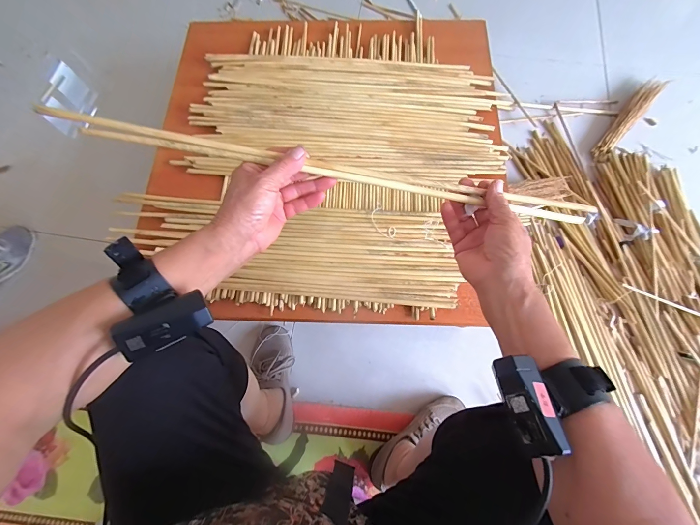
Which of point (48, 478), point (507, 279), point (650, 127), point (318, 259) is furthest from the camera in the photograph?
point (650, 127)

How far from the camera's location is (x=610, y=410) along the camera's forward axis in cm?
23.2

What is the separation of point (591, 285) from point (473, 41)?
61.3 centimetres

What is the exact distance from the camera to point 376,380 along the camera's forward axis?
0.70 meters

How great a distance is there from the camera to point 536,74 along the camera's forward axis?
0.92 m

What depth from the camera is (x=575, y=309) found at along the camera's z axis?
0.70 m

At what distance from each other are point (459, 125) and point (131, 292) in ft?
1.92

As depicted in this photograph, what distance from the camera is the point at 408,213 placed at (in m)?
0.55

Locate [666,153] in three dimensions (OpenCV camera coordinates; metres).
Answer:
(0.866, -0.299, 0.844)

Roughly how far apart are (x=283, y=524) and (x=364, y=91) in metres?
0.67

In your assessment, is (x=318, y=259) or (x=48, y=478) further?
(x=48, y=478)

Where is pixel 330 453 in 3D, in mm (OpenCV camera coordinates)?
(-40, 398, 641)

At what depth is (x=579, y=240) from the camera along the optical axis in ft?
2.48

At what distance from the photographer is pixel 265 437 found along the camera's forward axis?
575 mm

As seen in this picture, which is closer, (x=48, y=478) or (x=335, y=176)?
(x=335, y=176)

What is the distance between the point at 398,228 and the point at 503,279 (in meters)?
0.25

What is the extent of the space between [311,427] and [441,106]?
27.77 inches

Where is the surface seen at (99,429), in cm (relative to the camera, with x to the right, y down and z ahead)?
(-24.9, 16.6, 30.6)

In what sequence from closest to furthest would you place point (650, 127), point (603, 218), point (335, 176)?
1. point (335, 176)
2. point (603, 218)
3. point (650, 127)

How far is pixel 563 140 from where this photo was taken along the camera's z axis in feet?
2.72

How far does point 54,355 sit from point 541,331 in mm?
397

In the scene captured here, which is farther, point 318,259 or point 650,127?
point 650,127

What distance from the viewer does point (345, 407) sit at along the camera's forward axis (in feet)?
2.20
